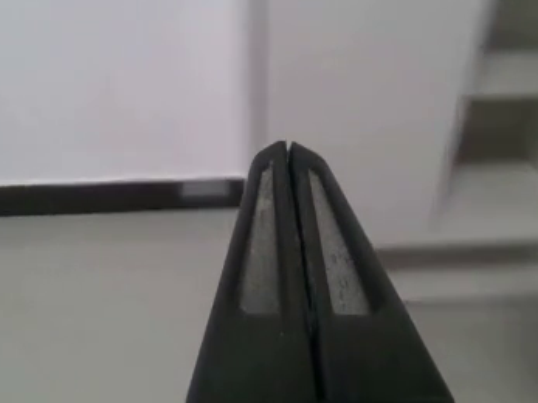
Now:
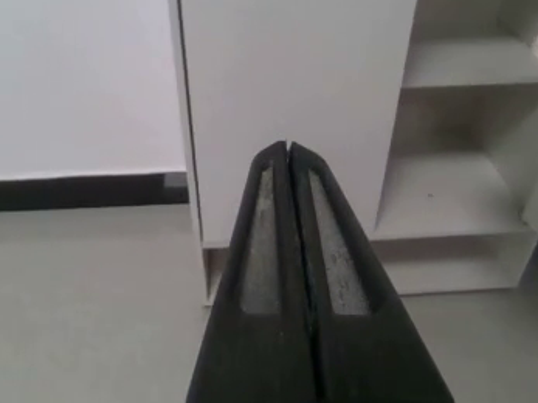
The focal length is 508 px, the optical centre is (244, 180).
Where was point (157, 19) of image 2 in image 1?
[217, 30]
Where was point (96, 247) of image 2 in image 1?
[149, 250]
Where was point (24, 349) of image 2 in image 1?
[85, 349]
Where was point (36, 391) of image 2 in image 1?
[101, 389]
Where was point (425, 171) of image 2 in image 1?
[474, 179]
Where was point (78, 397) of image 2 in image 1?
[142, 396]
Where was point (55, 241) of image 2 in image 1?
[108, 244]
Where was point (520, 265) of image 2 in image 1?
out of view
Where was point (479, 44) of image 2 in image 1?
[532, 56]
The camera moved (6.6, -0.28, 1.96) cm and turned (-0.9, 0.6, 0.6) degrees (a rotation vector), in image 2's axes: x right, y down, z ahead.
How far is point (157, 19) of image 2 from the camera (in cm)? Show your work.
Same point in image 1: (217, 30)
Lens distortion: small
With the camera's turn undone = (217, 30) rotated by (0.9, -0.6, -0.6) degrees = (210, 22)
Disparity in x = 210 - 157 = 53 px
Pixels from centre = 210 - 244 = -34 px
Depth = (focal length * move right - pixels from centre * move ahead) / disparity = (508 * 6.6 - (-34) * 1.96) / 53 = (3352.8 - (-66.64)) / 53 = 3419.44 / 53 = 64.5 cm
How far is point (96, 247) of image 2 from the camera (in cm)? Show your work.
Same point in image 1: (149, 250)
Lens distortion: small
With the camera's turn undone = (149, 250) rotated by (0.9, -0.6, -0.6) degrees = (144, 243)
Disparity in x = 144 - 96 = 48 px
Pixels from centre = 144 - 244 = -100 px
Depth = (focal length * move right - pixels from centre * move ahead) / disparity = (508 * 6.6 - (-100) * 1.96) / 48 = (3352.8 - (-196)) / 48 = 3548.8 / 48 = 73.9 cm
